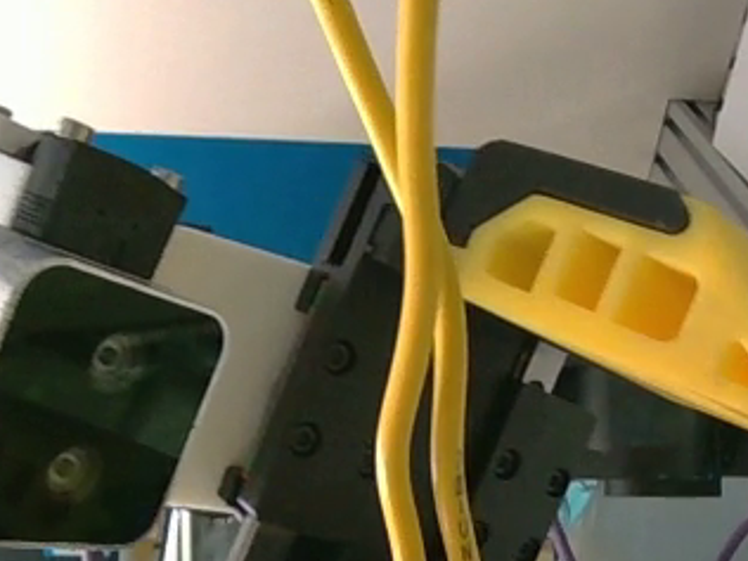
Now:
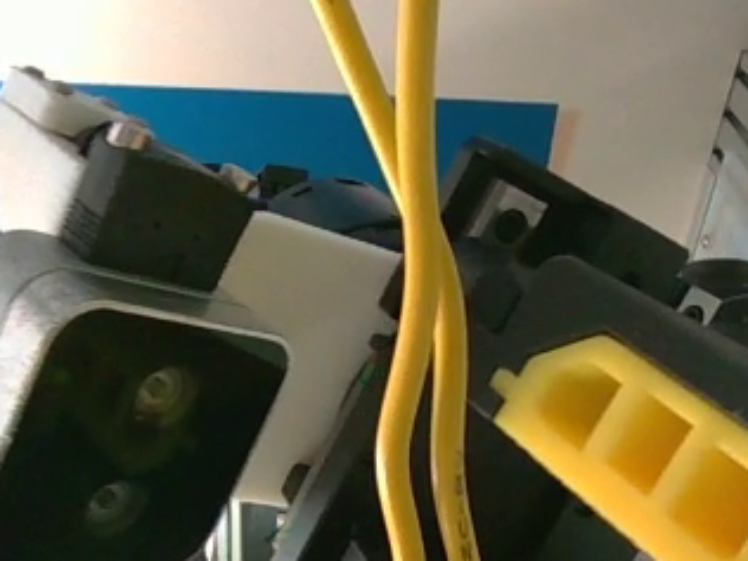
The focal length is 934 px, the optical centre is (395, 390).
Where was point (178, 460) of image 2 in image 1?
moved
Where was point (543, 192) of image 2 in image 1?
moved
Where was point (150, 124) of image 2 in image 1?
hidden
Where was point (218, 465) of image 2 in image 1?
moved
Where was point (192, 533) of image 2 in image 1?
moved
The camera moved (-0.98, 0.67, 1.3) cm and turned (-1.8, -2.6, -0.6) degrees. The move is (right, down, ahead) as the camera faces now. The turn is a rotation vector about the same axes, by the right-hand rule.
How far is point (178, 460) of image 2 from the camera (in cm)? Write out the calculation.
Match in image 1: it moved, so can't triangulate
Depth ≈ 13.3 cm
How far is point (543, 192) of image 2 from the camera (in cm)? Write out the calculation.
Match in image 1: it moved, so can't triangulate
Depth ≈ 16.4 cm
